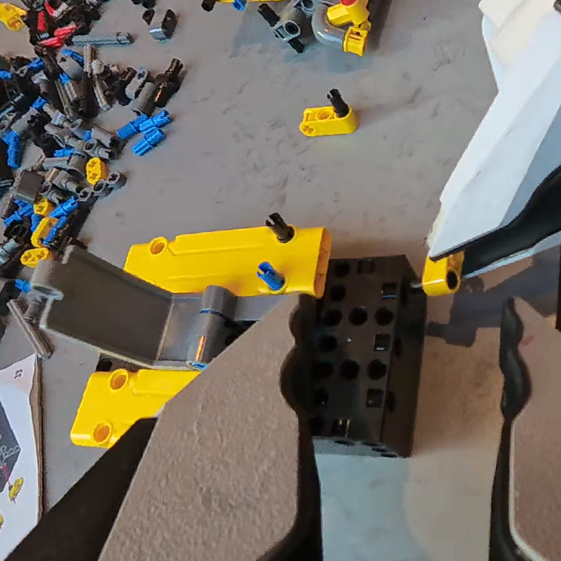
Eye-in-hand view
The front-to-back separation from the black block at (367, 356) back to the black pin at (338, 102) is seven centimetres.
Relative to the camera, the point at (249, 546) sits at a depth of seven centimetres.
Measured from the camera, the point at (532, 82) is twelve centimetres away.
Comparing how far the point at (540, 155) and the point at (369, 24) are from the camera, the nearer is the point at (540, 155).
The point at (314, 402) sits fifteen centimetres from the camera.
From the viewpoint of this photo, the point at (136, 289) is seventeen centimetres away.
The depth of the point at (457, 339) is sixteen centimetres.
